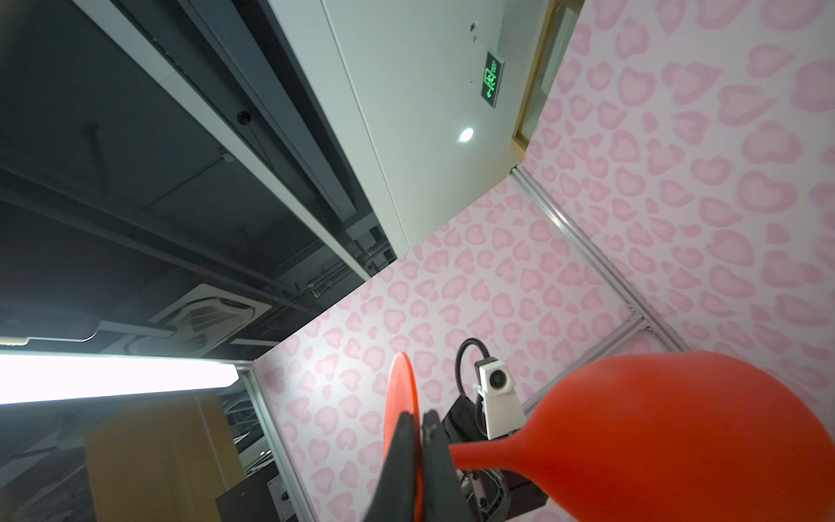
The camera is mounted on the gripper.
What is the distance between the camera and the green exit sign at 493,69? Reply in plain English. Depth: 189.5 cm.
